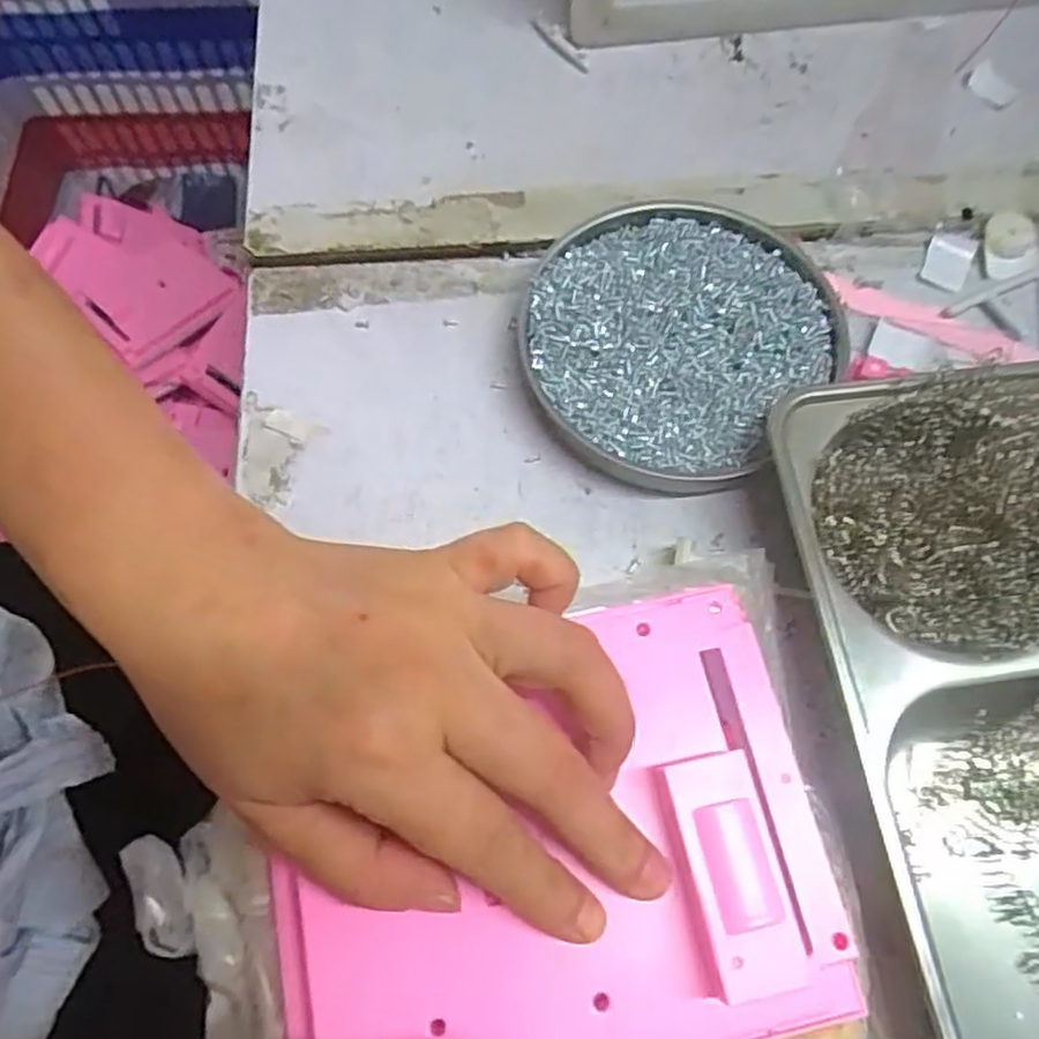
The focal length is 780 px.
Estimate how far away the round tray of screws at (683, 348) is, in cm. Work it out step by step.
Endpoints: (518, 348), (851, 348)
Real size ≈ 14.5 cm
Size in pixels = 851 - 518 = 333 px
Distance from the camera = focal length · real size / size in pixels = 780 · 14.5 / 333 = 34.0 cm
